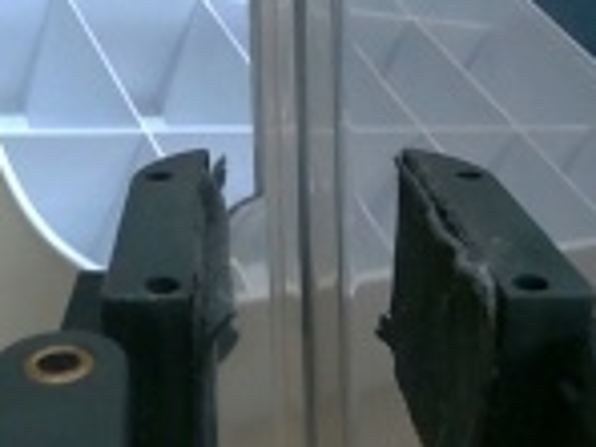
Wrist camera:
the spot at 497,291 depth from viewpoint - 3 in
the spot at 287,171 depth from viewpoint - 3 in
the spot at 78,171 depth from viewpoint - 10 in
the spot at 179,291 depth from viewpoint - 3 in
the spot at 537,134 depth from viewpoint - 7 in
the spot at 38,239 depth from viewpoint - 7 in
